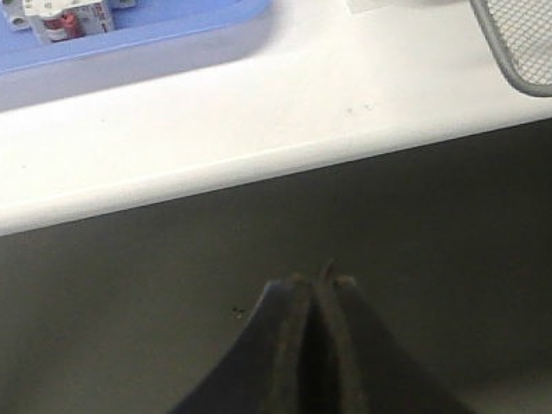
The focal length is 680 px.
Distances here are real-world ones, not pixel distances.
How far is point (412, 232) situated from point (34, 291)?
2.140 feet

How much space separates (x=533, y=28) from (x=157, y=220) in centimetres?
88.2

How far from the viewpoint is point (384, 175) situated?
1.205 m

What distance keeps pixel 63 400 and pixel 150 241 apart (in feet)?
0.937

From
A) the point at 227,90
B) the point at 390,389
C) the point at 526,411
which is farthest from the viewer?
the point at 526,411

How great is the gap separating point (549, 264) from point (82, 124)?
955mm

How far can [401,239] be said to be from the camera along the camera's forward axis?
3.867 feet

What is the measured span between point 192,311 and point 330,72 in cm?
82.1

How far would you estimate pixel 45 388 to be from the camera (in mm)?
1136

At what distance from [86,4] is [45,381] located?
2.925 feet

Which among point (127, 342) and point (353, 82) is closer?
point (353, 82)

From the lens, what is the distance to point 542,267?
1144 millimetres

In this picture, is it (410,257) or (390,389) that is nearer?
(390,389)

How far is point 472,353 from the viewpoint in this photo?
3.612 feet

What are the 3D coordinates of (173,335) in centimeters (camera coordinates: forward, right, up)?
(115.5, -16.9, -21.2)

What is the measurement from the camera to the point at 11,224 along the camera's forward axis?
0.378m

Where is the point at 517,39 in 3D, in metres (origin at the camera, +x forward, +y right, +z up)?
(0.406, 0.148, 0.102)

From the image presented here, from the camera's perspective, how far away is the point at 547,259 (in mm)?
1148

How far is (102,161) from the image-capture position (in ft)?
1.263

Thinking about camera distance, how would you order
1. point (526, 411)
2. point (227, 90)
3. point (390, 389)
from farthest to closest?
point (526, 411), point (227, 90), point (390, 389)

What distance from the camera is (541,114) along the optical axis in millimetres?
387

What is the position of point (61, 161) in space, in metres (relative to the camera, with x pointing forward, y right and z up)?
(0.386, -0.119, 0.025)

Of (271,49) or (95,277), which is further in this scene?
(95,277)
